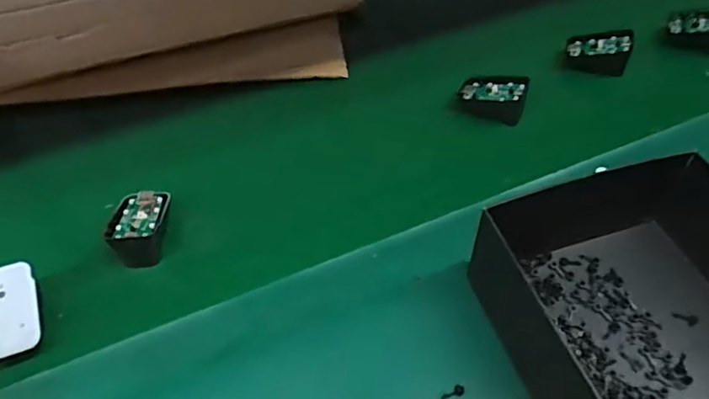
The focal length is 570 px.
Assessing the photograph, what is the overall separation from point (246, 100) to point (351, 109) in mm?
122

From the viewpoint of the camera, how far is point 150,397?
0.408 metres

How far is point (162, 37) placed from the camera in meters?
0.687

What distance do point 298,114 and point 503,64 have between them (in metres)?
0.243

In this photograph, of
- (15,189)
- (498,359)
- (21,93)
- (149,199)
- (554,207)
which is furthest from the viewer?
(21,93)

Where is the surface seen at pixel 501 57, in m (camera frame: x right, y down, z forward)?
(0.172, -0.166, 0.669)

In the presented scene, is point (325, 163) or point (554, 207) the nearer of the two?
point (554, 207)

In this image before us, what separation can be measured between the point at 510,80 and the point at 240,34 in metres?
0.327

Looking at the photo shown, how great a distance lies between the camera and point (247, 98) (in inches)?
25.63

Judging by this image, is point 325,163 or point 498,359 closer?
point 498,359

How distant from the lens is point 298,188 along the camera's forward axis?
23.11 inches

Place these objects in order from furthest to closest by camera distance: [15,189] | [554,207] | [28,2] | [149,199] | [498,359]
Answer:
[28,2] → [15,189] → [149,199] → [554,207] → [498,359]

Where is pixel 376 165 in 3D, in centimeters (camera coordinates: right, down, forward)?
(2.3, -3.5, 58.3)

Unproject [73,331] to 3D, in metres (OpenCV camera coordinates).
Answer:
(-0.220, 0.103, 0.450)

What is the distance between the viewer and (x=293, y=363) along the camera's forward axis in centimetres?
42.3

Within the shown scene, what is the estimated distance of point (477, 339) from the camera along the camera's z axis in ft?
1.385

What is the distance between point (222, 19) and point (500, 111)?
1.167 ft

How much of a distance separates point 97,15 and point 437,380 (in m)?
0.602

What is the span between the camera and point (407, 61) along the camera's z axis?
26.38 inches

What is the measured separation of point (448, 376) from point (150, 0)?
58.4 cm

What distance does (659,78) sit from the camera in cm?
67.2

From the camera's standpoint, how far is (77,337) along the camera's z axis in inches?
17.50
